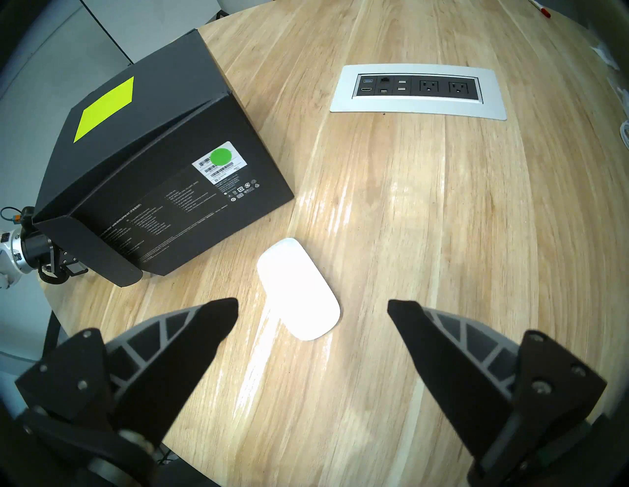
Find the depth of the mouse at x=298, y=289. In inches, please.
9.8 inches
Find the depth of the spot at pixel x=120, y=196. In inches, please.
7.1 inches
Find the depth of the spot at pixel x=212, y=46. In inches, please.
23.0 inches
Find the depth of the spot at pixel x=202, y=226. In inches, please.
10.0 inches
Find the depth of the spot at pixel x=251, y=165. In inches, please.
8.9 inches
Find the depth of the spot at pixel x=340, y=307. In inches, please.
9.4 inches
Report the point-to-point distance between the mouse at x=298, y=289 and the spot at pixel x=371, y=364. In inches, please.
4.0 inches
